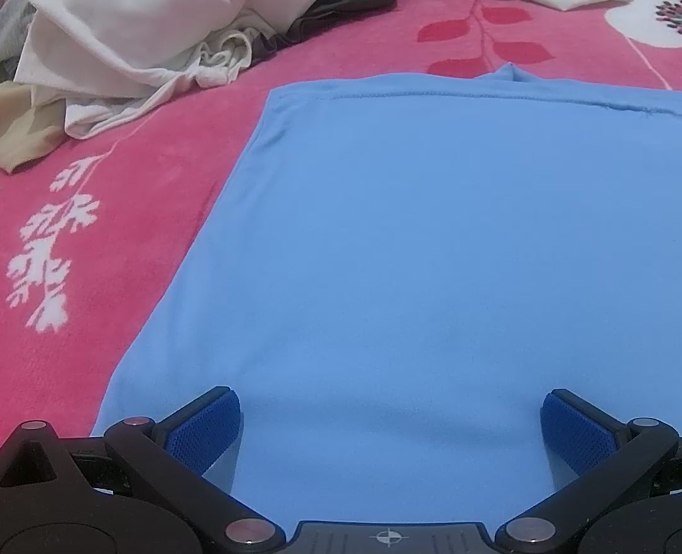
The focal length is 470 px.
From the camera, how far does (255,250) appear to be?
20.7cm

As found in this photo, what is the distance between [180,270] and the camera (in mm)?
202

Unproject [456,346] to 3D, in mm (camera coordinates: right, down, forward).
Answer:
(40, 24, 162)

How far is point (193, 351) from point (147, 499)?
0.102m

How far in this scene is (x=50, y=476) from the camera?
0.261 feet

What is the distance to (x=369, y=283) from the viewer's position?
187mm

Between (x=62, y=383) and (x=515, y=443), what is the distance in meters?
0.186

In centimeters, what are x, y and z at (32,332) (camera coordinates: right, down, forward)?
(-16.1, 2.8, 20.8)

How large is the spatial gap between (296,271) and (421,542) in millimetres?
146

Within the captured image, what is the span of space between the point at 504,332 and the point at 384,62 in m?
0.260

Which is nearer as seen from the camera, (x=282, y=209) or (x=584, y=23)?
(x=282, y=209)

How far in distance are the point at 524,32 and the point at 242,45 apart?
0.251 meters

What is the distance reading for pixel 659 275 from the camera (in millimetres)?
163

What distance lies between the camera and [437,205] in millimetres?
209

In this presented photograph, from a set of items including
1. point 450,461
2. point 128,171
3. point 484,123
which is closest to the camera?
point 450,461

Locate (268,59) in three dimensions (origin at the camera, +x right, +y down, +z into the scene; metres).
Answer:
(-0.068, -0.194, 0.391)

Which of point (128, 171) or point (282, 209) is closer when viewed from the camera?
point (282, 209)

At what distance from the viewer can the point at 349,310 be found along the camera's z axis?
0.180 m

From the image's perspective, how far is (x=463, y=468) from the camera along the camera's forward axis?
5.26 inches

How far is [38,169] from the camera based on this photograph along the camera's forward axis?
1.136ft

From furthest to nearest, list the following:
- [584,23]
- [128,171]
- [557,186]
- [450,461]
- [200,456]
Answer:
[584,23] → [128,171] → [557,186] → [450,461] → [200,456]

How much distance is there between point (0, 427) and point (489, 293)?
22.5 cm

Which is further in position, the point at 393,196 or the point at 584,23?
the point at 584,23
